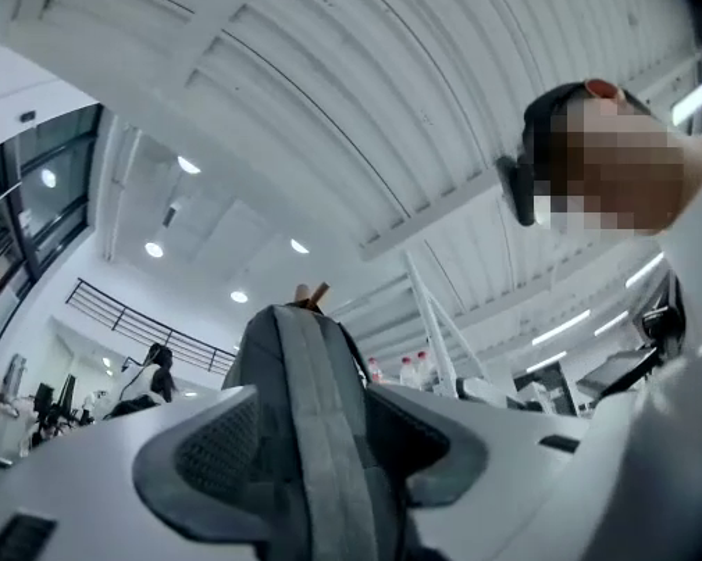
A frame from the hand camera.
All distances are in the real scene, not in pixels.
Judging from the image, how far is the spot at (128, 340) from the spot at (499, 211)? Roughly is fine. approx. 746 centimeters
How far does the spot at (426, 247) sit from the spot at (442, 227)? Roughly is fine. approx. 34 centimeters
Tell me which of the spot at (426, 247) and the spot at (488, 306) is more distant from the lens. the spot at (488, 306)
